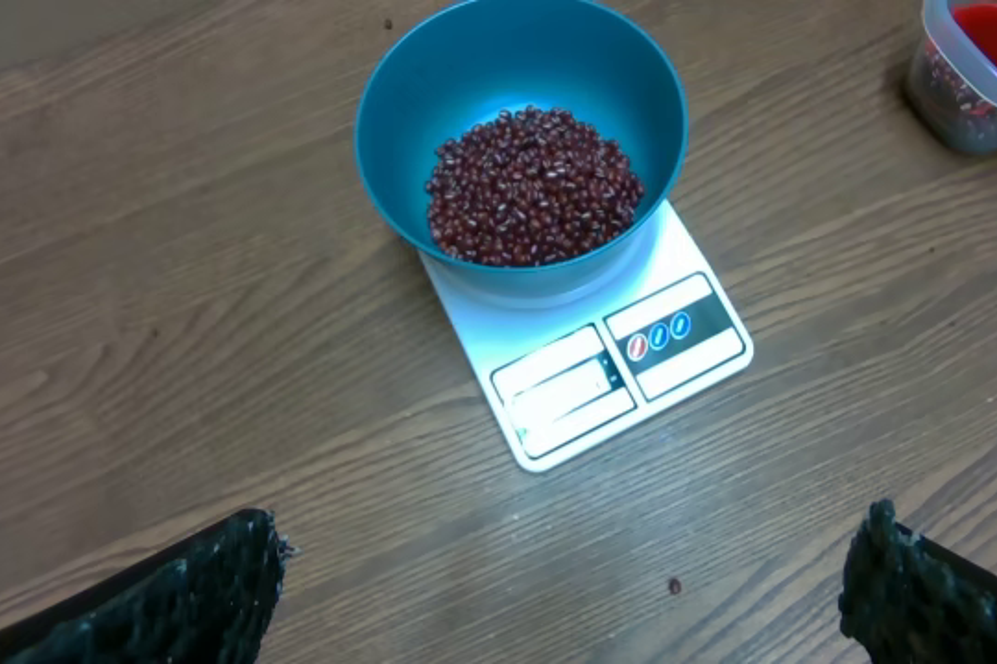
Prompt: distance from camera to the bowl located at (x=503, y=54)? Roughly is fine.
Response: 35 centimeters

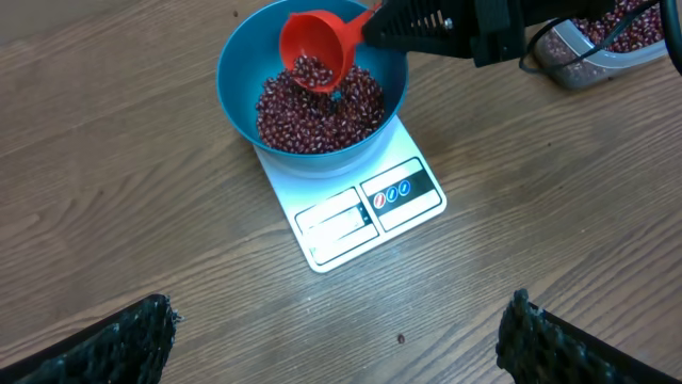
Prompt: distance from camera to the blue bowl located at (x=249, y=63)? Roughly is fine.
Response: 34 centimeters

